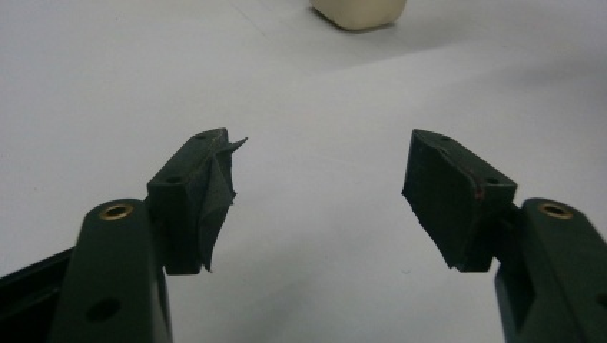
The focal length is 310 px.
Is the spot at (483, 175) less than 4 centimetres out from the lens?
No

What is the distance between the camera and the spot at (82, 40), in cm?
24.6

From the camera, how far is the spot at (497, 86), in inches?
10.4

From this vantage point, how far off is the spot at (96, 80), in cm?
21.4

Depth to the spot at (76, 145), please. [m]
0.174

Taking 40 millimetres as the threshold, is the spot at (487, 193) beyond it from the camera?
Yes

